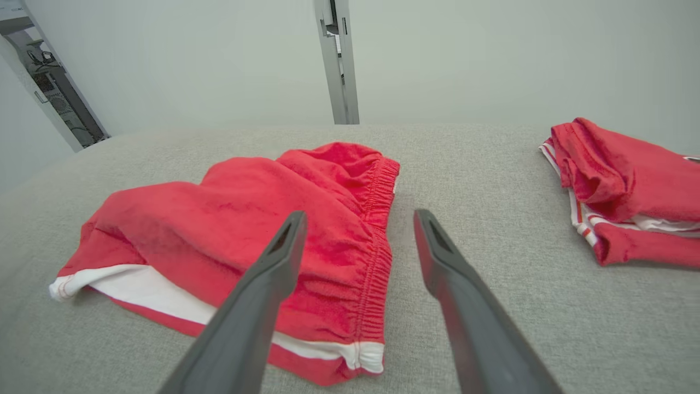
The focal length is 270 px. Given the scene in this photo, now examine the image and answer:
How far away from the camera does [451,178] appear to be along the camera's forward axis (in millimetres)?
301

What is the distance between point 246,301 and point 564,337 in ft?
0.658

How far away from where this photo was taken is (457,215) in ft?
0.834

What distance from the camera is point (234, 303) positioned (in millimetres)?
68

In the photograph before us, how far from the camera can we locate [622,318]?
0.556 ft

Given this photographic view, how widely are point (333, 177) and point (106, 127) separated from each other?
129.5cm

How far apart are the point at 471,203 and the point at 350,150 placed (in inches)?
5.08

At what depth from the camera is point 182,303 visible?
0.216m

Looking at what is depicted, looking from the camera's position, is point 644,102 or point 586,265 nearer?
point 586,265

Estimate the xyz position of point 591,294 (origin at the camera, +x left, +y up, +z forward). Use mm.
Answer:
(-171, -70, 184)

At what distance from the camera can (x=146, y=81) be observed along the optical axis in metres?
0.871

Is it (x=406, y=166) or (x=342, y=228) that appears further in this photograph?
(x=406, y=166)

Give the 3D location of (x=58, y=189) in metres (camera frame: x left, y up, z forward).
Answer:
(0.459, 0.011, 0.405)

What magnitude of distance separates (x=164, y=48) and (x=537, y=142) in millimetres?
976

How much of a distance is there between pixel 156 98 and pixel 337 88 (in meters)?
0.651

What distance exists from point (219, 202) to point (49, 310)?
20.6cm

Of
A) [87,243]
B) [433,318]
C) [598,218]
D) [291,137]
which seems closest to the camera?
[433,318]

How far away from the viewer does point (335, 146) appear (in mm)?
257

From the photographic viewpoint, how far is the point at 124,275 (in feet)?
0.770

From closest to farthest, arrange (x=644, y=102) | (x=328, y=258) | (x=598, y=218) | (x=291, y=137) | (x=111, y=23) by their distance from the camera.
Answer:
(x=328, y=258) → (x=598, y=218) → (x=291, y=137) → (x=644, y=102) → (x=111, y=23)

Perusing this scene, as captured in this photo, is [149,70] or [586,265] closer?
[586,265]

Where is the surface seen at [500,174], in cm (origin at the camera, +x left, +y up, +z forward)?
(-16.8, 2.4, 29.8)

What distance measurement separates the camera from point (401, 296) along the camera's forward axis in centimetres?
20.1
